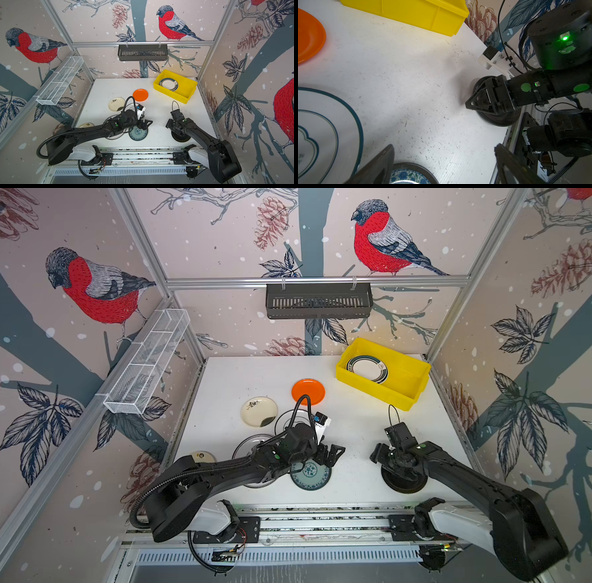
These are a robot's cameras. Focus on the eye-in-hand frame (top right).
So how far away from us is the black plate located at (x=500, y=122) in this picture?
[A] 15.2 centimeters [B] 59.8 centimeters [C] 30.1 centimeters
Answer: [C] 30.1 centimeters
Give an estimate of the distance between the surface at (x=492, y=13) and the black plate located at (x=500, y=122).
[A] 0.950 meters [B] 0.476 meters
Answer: [B] 0.476 meters
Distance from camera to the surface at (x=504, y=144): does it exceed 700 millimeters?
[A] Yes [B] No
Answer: [B] No
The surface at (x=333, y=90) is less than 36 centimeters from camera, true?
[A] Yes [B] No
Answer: [A] Yes
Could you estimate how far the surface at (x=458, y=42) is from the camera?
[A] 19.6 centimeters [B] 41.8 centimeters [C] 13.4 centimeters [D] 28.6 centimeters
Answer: [B] 41.8 centimeters
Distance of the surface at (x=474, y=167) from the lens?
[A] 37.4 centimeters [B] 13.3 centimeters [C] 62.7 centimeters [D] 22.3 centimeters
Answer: [D] 22.3 centimeters
